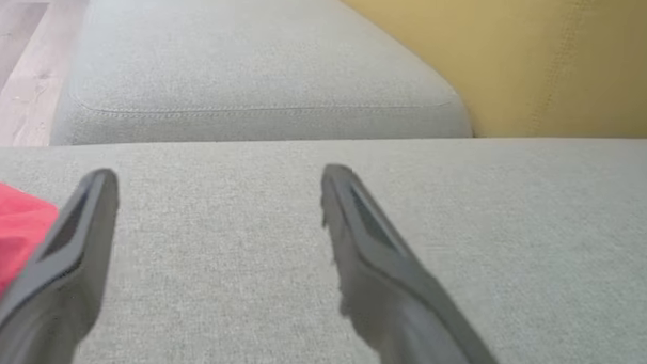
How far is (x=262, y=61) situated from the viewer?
2.303 feet

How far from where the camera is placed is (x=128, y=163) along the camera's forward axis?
422 mm

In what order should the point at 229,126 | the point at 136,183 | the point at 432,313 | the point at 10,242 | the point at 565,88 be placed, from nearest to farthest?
the point at 432,313
the point at 10,242
the point at 136,183
the point at 229,126
the point at 565,88

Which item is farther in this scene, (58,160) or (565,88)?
(565,88)

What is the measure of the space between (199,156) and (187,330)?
205 millimetres

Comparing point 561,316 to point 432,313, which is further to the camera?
point 561,316

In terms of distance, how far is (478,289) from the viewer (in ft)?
1.115

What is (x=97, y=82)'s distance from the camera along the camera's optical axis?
62.2 centimetres

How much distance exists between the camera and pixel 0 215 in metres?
0.309

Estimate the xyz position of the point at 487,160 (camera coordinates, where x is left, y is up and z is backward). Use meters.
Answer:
(-0.142, 0.020, -0.502)

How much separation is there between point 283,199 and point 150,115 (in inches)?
11.16

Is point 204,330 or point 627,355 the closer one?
point 204,330

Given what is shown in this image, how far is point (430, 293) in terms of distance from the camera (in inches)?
3.11

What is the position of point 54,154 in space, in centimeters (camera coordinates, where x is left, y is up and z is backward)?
(23.5, 2.3, -42.7)

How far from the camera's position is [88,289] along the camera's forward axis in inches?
3.11

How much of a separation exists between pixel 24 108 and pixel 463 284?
4.105ft

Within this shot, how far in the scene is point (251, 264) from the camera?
32.6 cm

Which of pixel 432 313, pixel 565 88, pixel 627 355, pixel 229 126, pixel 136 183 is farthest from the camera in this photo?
pixel 565 88

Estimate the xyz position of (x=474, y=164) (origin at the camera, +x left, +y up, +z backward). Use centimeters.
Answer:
(-12.9, 1.6, -49.3)

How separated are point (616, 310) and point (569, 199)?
12.6cm

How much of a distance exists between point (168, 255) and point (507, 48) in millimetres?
587

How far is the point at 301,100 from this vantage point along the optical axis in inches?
26.06

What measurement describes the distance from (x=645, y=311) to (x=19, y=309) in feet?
1.195
